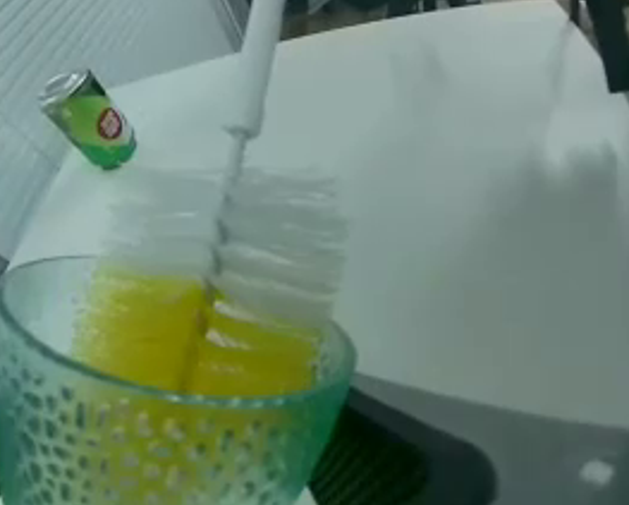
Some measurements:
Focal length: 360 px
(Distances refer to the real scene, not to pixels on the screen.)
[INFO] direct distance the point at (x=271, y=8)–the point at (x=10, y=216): 0.491 m
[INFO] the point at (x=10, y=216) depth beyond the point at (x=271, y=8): 0.282 m
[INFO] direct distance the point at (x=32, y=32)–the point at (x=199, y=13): 0.704 m
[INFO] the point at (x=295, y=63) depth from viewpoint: 0.374 m
